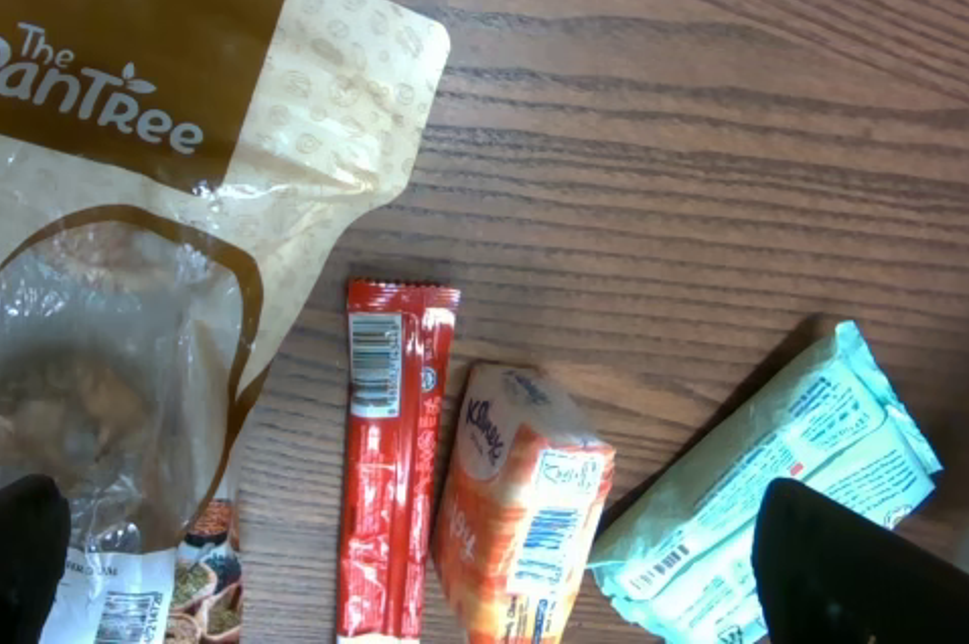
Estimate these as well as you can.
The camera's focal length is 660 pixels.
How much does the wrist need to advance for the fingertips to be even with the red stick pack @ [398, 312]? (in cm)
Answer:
about 10.1 centimetres
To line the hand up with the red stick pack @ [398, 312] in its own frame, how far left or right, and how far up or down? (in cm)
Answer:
left: 0.1 centimetres and down: 2.2 centimetres
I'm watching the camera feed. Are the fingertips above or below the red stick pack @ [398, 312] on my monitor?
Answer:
below
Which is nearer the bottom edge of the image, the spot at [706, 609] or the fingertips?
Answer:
the spot at [706, 609]
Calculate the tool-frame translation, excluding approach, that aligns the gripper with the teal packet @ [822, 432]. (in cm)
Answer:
right: 14.4 centimetres and down: 7.3 centimetres
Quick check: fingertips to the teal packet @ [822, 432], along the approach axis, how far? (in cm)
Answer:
about 10.8 centimetres
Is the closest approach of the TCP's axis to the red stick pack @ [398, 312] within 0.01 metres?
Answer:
no
